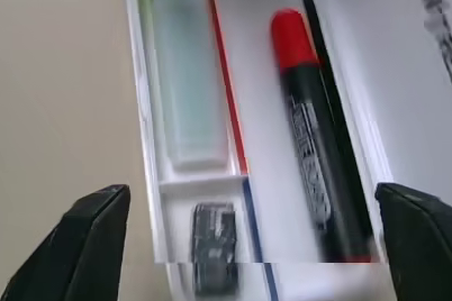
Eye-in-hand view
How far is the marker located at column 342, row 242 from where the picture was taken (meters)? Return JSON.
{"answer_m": 0.171}
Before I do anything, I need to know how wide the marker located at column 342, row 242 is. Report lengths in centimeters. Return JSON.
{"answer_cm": 1.8}
